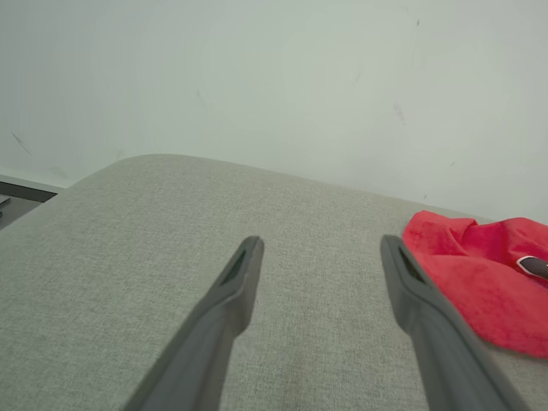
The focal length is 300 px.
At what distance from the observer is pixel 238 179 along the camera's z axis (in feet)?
1.286

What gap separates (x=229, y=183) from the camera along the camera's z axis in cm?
37.5

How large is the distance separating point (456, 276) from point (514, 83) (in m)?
0.541

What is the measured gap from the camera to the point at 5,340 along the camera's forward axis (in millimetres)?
187

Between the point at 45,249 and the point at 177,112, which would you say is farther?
the point at 177,112

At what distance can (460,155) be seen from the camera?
2.003 feet

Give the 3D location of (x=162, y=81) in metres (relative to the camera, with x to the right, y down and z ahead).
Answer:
(-0.228, -0.257, 0.639)

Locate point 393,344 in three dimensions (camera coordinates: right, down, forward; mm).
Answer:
(80, 94, 191)

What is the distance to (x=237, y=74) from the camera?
0.607 metres

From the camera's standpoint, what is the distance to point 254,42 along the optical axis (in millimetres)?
572

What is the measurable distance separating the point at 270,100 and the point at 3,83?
596 millimetres

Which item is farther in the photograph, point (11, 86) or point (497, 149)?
point (11, 86)

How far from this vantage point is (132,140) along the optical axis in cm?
72.0

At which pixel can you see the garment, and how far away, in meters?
(531, 281), 0.215 meters

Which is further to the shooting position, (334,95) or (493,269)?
(334,95)

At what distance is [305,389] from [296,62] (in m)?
0.562

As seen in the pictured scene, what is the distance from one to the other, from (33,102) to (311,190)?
0.701 m

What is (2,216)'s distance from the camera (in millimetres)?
769
